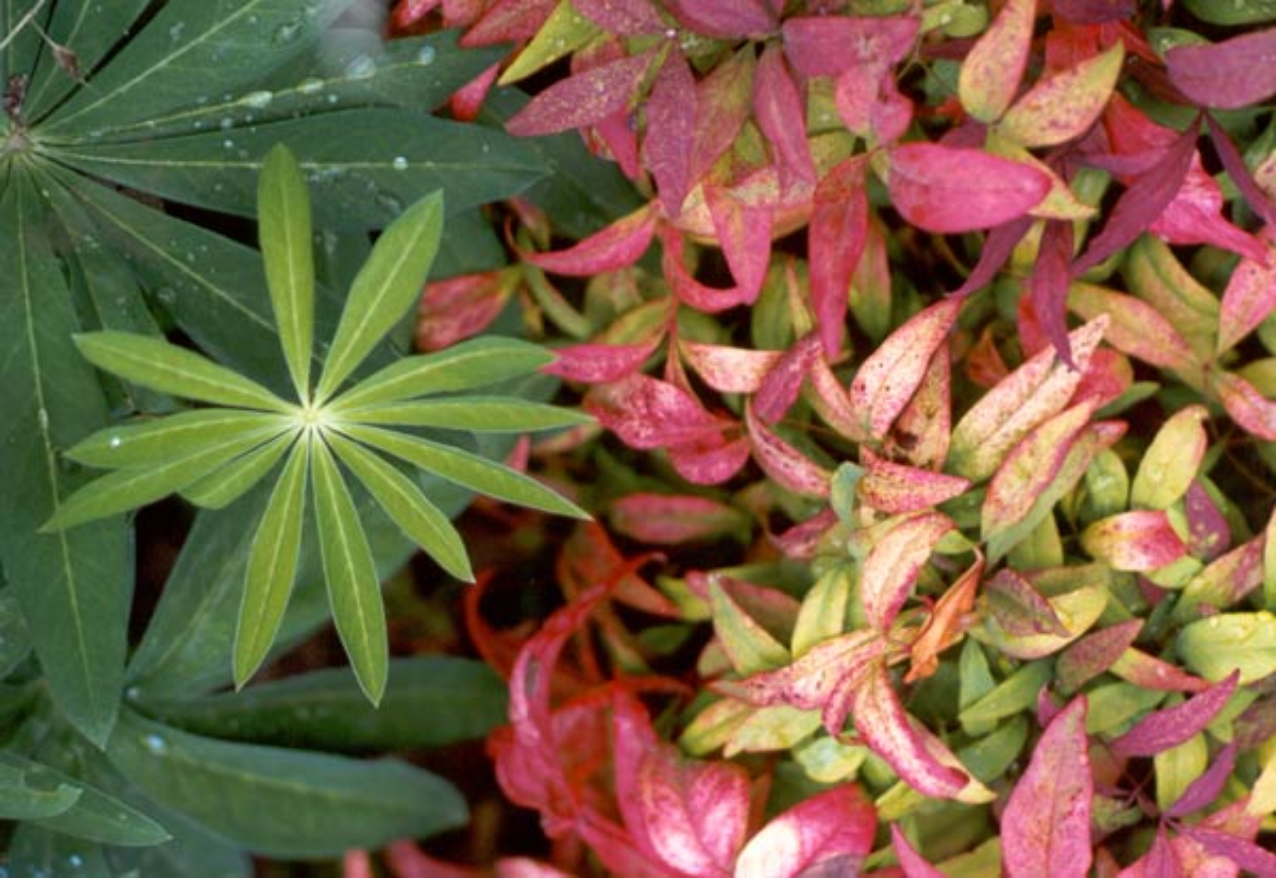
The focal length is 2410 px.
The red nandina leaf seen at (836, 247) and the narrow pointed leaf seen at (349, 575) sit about 12.0 cm from each other.
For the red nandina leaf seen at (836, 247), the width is 1.1 cm.
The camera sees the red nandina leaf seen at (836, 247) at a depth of 48.5 cm.
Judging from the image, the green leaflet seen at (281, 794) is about 8.6 cm long.
